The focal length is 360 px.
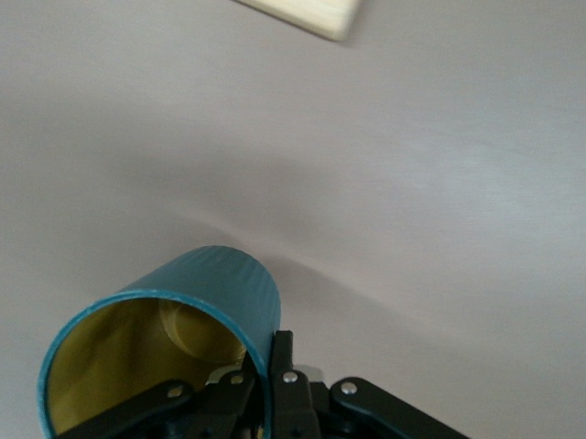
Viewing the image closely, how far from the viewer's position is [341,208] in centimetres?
24.4

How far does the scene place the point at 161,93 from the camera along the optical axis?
247 millimetres

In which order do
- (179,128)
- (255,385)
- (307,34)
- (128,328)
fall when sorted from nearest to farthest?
(255,385)
(128,328)
(307,34)
(179,128)

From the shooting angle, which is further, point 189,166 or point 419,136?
point 189,166

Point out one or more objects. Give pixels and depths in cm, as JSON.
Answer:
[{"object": "cup", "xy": [175, 351], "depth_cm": 20.9}]

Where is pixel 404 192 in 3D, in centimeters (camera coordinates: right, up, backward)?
(7.3, 1.9, -23.8)

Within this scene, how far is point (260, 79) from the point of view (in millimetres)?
238

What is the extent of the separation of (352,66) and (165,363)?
21.5cm

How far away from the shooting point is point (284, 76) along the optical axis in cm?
23.6

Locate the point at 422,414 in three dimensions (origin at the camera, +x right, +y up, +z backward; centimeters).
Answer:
(3.5, -5.3, -9.6)

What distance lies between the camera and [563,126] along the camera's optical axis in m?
0.221

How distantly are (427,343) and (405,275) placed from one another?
52 mm

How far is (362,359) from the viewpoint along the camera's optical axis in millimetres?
257

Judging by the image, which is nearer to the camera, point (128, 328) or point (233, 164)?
point (128, 328)

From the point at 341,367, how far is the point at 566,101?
0.231 m

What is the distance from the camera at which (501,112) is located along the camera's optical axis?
224mm

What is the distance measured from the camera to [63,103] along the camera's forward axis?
0.836 feet

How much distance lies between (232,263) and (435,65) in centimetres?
17.7
